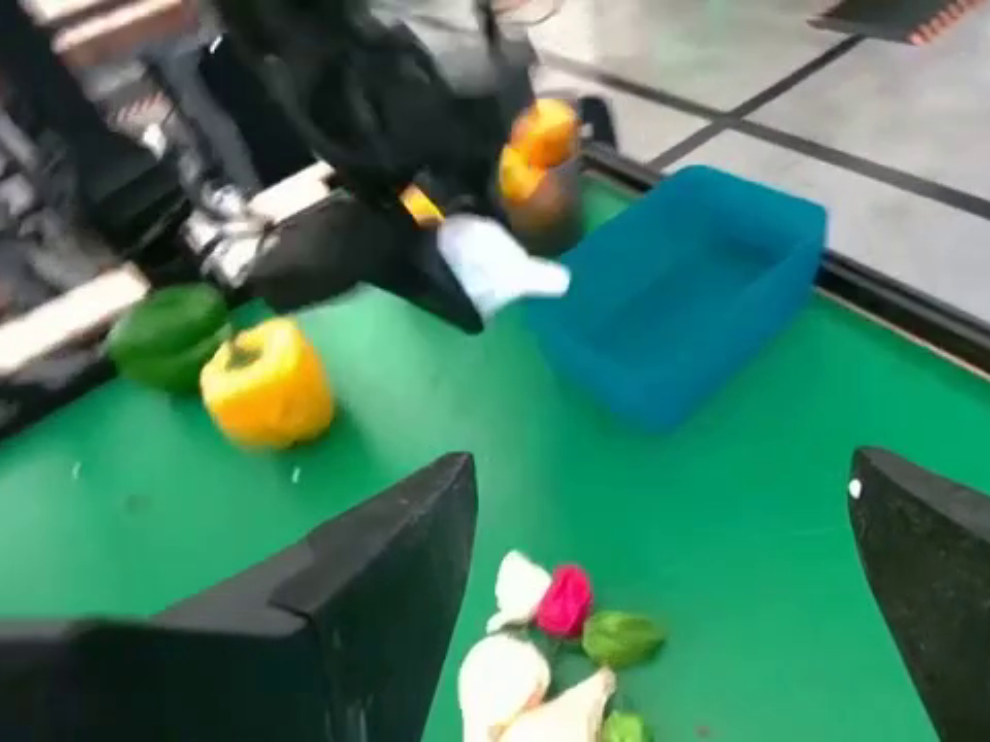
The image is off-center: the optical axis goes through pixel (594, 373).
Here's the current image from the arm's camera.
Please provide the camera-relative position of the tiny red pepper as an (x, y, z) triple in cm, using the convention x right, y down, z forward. (-1.2, 11.5, 33.4)
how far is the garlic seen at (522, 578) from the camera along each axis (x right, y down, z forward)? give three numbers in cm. (-3.6, 10.8, 34.4)
